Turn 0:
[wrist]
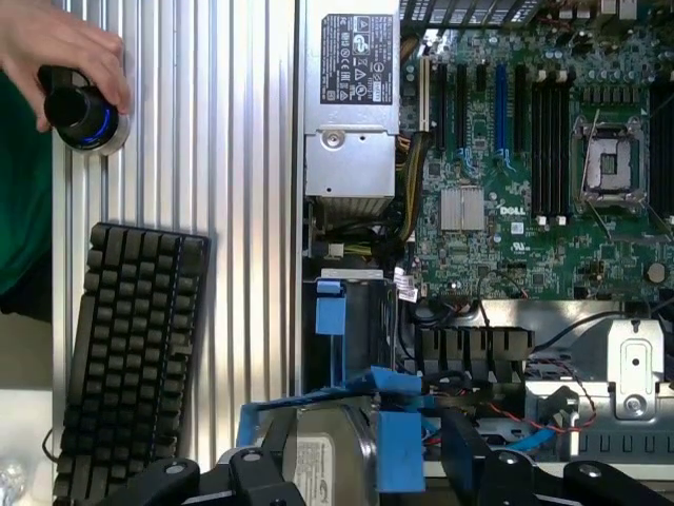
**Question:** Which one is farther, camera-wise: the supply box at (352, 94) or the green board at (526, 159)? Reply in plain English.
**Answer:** The green board is the farther one.

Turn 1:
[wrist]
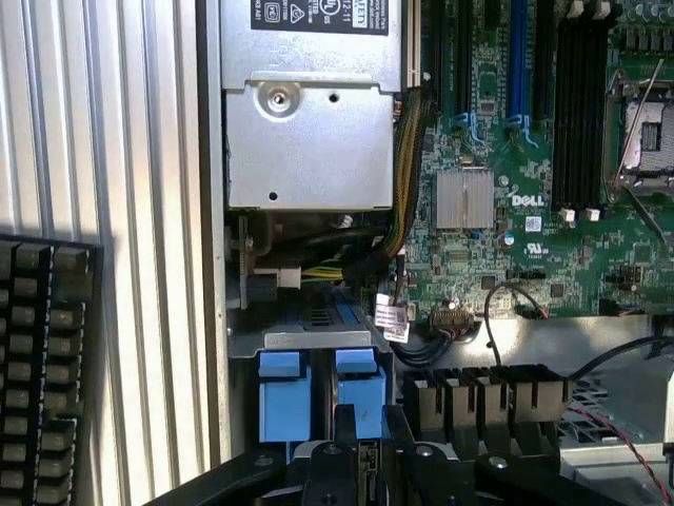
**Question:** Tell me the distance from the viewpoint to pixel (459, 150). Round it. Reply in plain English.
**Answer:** I'd say 30 centimetres.

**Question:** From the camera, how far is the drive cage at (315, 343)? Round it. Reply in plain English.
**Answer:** Depth: 17 centimetres.

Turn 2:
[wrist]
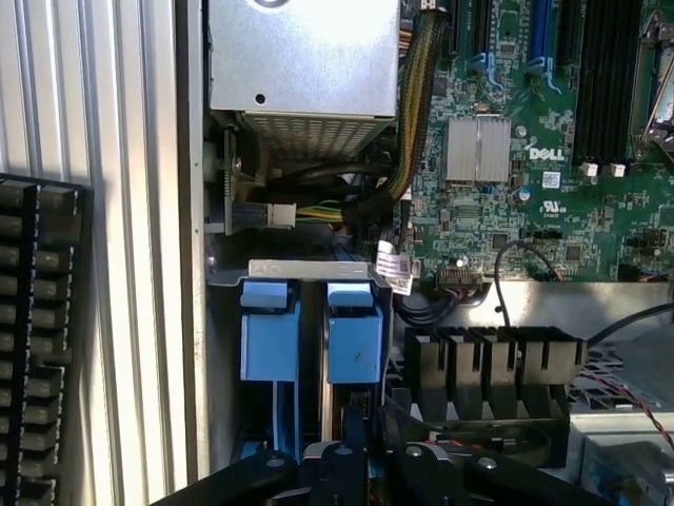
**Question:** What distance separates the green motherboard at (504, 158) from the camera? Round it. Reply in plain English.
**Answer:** Maybe 28 centimetres.

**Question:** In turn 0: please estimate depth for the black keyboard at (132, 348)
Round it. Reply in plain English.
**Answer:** Looks like 42 centimetres.

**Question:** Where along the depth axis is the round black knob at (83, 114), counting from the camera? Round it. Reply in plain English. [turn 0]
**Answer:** Looks like 39 centimetres.

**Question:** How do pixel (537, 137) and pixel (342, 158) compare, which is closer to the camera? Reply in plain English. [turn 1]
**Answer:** Pixel (342, 158) is nearer the lens.

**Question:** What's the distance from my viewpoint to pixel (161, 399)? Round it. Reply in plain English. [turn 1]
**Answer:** I'd estimate 32 centimetres.

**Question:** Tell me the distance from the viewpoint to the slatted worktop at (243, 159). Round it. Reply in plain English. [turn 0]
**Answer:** About 45 centimetres.

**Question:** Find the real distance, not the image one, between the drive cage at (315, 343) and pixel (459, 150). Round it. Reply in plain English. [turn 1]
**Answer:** Close to 20 centimetres.

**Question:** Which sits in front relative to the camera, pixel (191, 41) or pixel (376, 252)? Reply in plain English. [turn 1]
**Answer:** Pretty sure it's pixel (376, 252).

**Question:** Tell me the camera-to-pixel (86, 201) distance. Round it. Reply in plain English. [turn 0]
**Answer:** Close to 45 centimetres.

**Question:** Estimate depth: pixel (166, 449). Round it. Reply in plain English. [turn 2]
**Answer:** 33 centimetres, roughly.

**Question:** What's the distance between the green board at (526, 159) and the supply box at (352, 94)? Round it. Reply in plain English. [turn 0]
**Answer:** Roughly 23 centimetres.

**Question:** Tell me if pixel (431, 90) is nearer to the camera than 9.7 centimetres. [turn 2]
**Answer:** Nope

